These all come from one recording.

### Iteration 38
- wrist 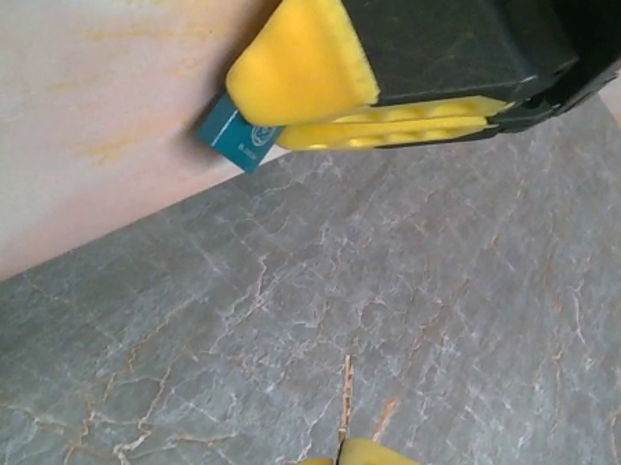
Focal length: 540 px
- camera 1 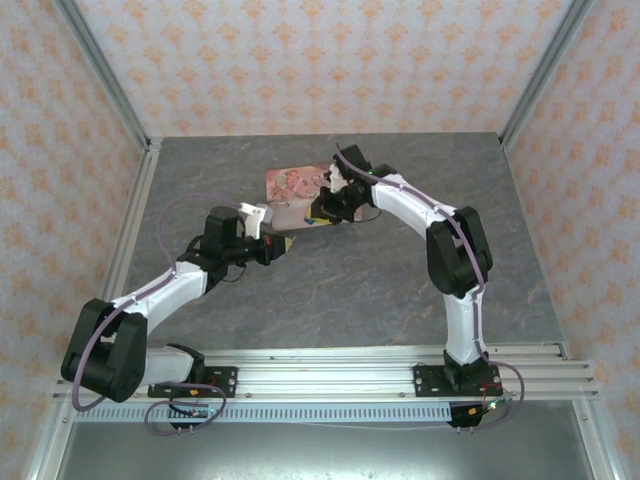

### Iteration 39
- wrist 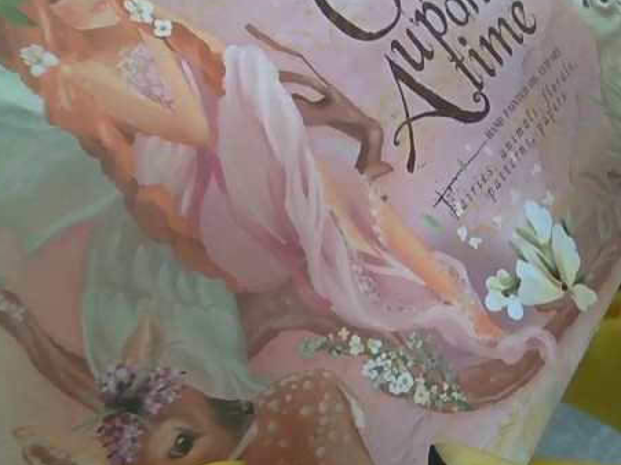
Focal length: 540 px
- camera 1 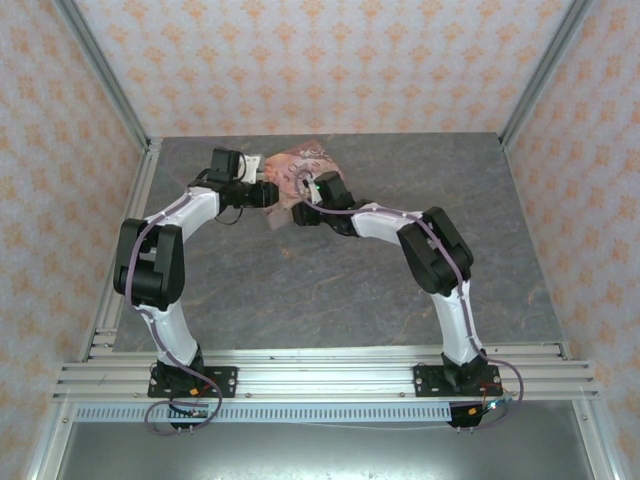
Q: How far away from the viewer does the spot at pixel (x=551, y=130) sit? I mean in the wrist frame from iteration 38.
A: I'd estimate 518 millimetres.
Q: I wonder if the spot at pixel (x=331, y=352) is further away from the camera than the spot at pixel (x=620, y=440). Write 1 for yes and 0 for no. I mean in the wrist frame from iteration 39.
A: 0
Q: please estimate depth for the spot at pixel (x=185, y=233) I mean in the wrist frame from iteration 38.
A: That's 245 millimetres.
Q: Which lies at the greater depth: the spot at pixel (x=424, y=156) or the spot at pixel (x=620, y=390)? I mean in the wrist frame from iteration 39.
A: the spot at pixel (x=620, y=390)
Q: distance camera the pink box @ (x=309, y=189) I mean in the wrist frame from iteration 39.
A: It's about 115 millimetres away.
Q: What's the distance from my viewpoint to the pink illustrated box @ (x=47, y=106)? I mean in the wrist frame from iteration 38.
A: It's 115 millimetres away.
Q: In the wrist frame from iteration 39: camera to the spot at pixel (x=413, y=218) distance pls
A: Roughly 125 millimetres.
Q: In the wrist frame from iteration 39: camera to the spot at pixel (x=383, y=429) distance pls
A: It's 107 millimetres away.
